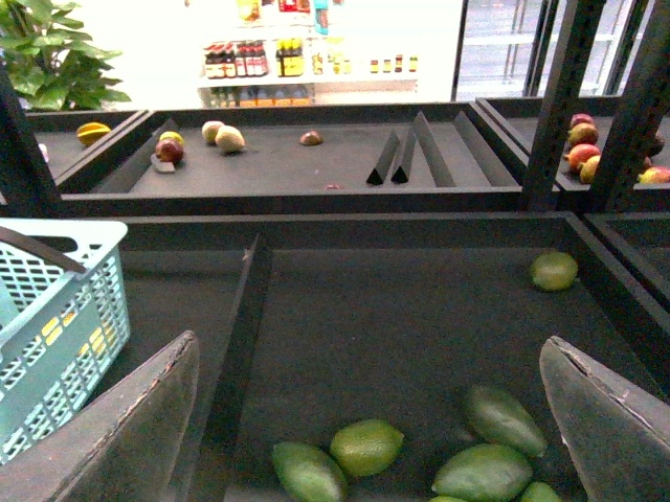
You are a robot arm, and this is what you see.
one of the green fruits how wide
roughly 7.2 cm
the depth at the basket?
roughly 46.2 cm
